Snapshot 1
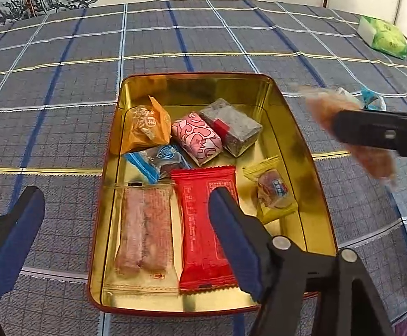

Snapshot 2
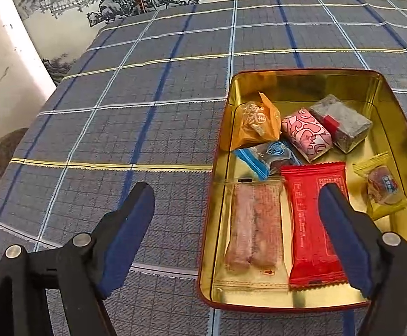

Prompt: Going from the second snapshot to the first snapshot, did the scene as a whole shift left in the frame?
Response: yes

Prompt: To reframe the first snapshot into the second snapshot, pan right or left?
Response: left

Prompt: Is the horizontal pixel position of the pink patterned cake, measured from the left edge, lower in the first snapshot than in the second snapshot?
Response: yes

